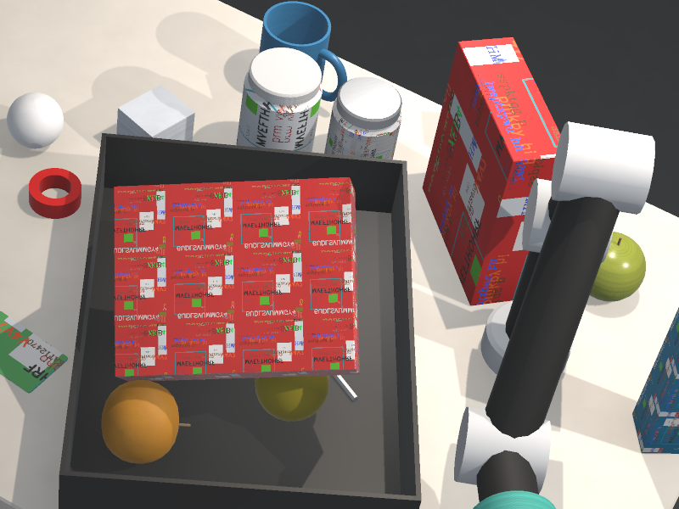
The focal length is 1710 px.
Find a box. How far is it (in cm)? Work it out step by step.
Position in the image: (488, 165)
Edges: (461, 285), (519, 51)
Size in pixels = sqrt((519 - 461)^2 + (285 - 51)^2) = 241 px
Actual size: about 23.8 cm
Depth = focal length * actual size / size in pixels = 1710 * 23.8 / 241 = 168.9 cm
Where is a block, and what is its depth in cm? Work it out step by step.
Position in the image: (156, 116)
Edges: (118, 107), (195, 114)
Size in pixels = sqrt((195 - 118)^2 + (114 - 107)^2) = 77 px
Actual size: about 7.8 cm
Depth = focal length * actual size / size in pixels = 1710 * 7.8 / 77 = 173.2 cm
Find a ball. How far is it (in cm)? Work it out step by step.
Position in the image: (35, 120)
Edges: (7, 120), (63, 120)
Size in pixels = 63 - 7 = 56 px
Actual size: about 5.5 cm
Depth = focal length * actual size / size in pixels = 1710 * 5.5 / 56 = 167.9 cm
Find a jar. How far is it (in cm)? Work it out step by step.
Position in the image: (280, 101)
Edges: (275, 149), (287, 49)
Size in pixels = sqrt((287 - 275)^2 + (149 - 49)^2) = 101 px
Actual size: about 10.0 cm
Depth = focal length * actual size / size in pixels = 1710 * 10.0 / 101 = 169.3 cm
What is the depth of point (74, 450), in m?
1.502
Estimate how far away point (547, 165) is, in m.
1.546
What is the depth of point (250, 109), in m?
1.689
